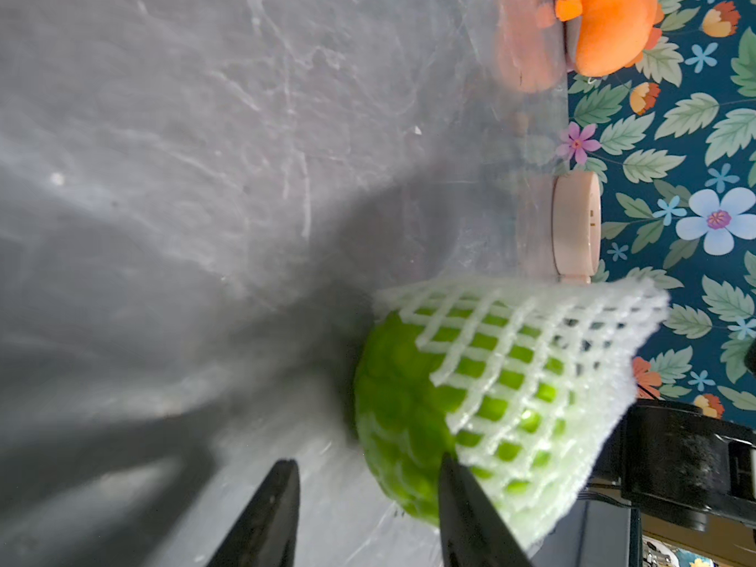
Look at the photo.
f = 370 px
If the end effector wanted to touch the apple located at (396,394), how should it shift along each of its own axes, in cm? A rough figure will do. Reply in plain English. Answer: Should be 1 cm right, 1 cm up and 2 cm forward.
